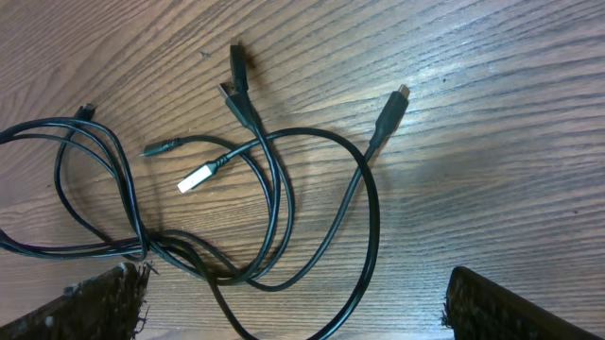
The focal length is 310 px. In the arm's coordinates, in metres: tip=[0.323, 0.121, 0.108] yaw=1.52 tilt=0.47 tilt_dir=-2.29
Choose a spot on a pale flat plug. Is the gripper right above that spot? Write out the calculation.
Pale flat plug: at (198, 177)
Spot straight below the gripper: (365, 199)
Error right in the picture ≈ -0.133 m
Error up in the picture ≈ 0.005 m
Picture right, in the arm's axes = (cos(yaw), sin(yaw)) = (cos(1.52), sin(1.52)) = (0.051, 0.999)
Picture up, in the arm's axes = (-sin(yaw), cos(yaw)) = (-0.999, 0.051)
Move = error right × picture right + error up × picture up = -0.133 × (0.051, 0.999) + 0.005 × (-0.999, 0.051) = (-0.012, -0.133) m
Target = tip + move = (0.323, 0.121) + (-0.012, -0.133) = (0.311, -0.012) m
Distance to move = √((-0.012)² + (-0.133)²) = 0.134 m
Lined up (within 0.02 m)? 0.134 ≥ 0.02, so no
